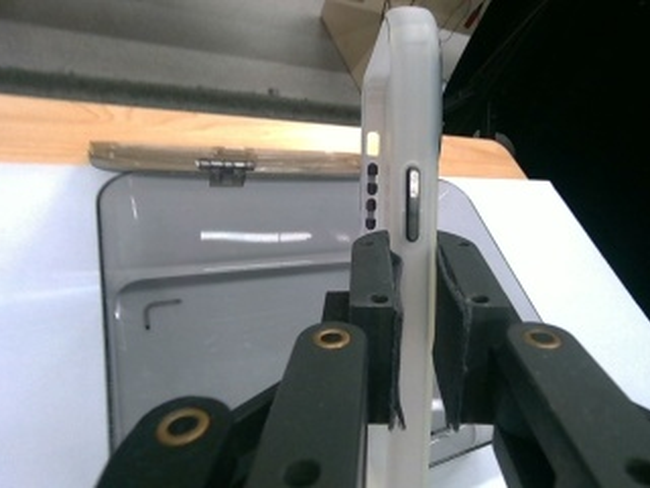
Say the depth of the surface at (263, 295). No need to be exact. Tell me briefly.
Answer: Roughly 0.3 m.
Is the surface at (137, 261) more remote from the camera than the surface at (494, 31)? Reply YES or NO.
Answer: NO
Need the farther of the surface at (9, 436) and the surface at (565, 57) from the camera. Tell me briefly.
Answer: My answer is the surface at (565, 57).
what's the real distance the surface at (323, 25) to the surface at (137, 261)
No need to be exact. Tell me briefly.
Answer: Roughly 2.0 m.
